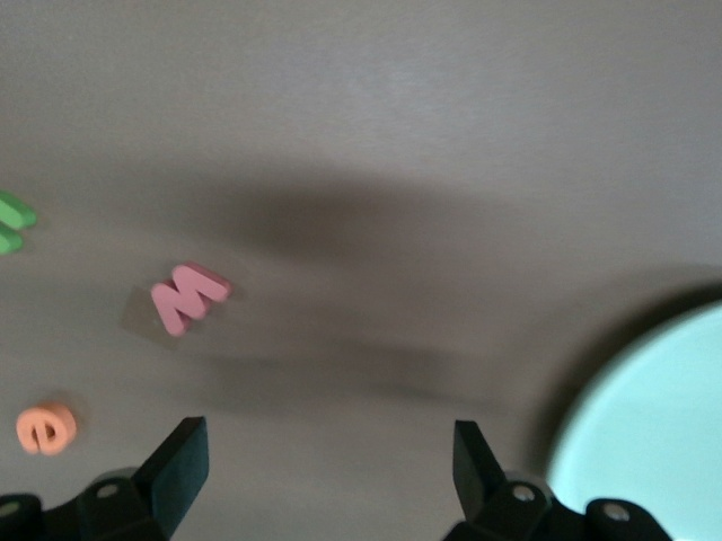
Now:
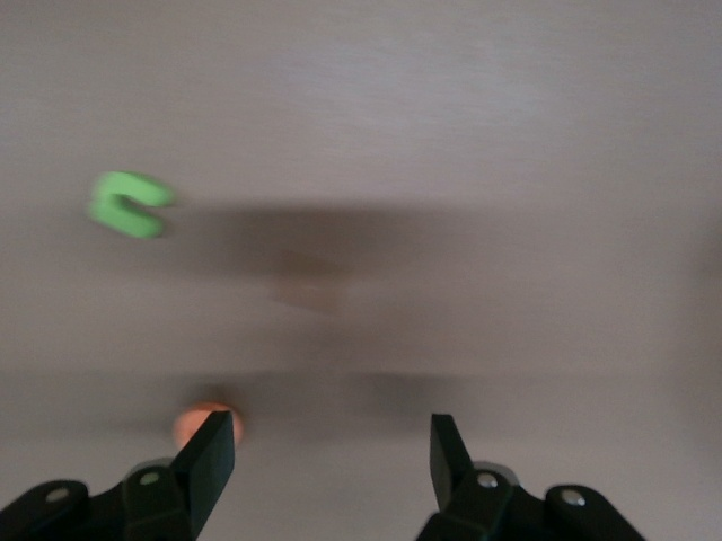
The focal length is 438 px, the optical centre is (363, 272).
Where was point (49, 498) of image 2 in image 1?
on the gripper
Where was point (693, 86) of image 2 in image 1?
[503, 216]
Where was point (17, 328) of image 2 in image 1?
out of view
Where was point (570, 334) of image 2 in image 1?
[373, 403]
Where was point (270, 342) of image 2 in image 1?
[108, 361]
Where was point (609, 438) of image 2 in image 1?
[398, 497]
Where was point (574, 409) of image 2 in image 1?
[371, 467]
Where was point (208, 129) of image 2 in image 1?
[71, 167]
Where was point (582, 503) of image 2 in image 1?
on the gripper
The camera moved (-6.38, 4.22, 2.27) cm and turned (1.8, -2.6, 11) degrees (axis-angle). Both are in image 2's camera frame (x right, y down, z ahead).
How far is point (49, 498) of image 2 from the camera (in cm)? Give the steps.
In image 1: it moves with the camera, so can't triangulate
Depth by eye ~ 10.0 cm
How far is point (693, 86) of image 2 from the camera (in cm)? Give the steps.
In image 1: (503, 216)
Lens distortion: small
With the camera's turn undone = (503, 216) rotated by (-1.8, 2.6, -11) degrees = (512, 201)
Shift in x = 512 - 693 = -181 px
Pixels from centre = 512 - 363 = 149 px
Depth = (focal length * move right - pixels from centre * move ahead) / shift = (438 * (-6.38) - 149 * 2.27) / (-181) = (-2794.44 - 338.23) / (-181) = -3132.67 / (-181) = 17.3 cm
